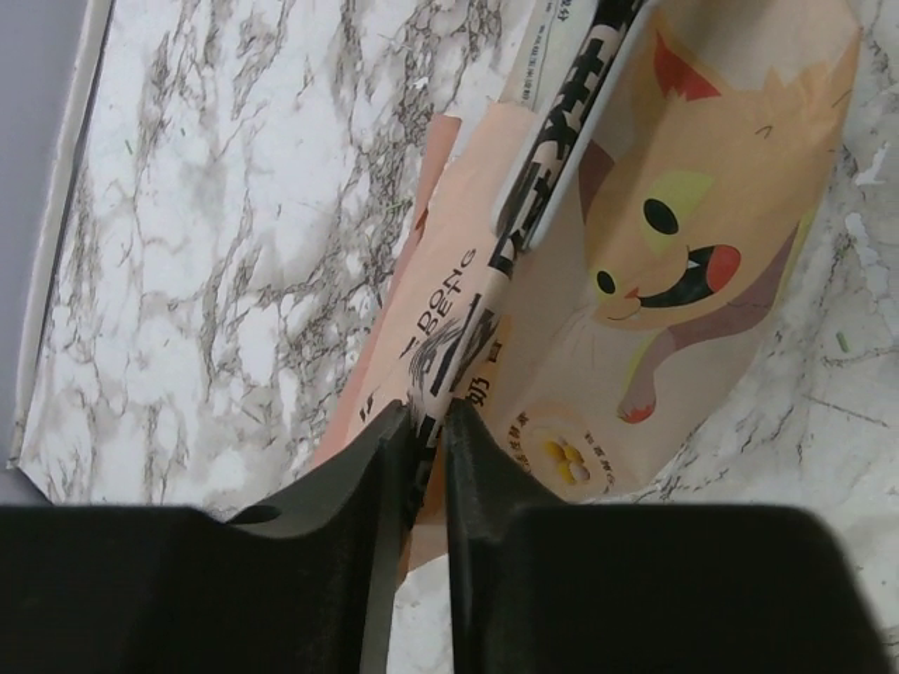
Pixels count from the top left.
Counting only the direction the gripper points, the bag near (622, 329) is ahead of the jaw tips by 3cm.
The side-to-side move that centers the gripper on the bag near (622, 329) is 6cm to the right.
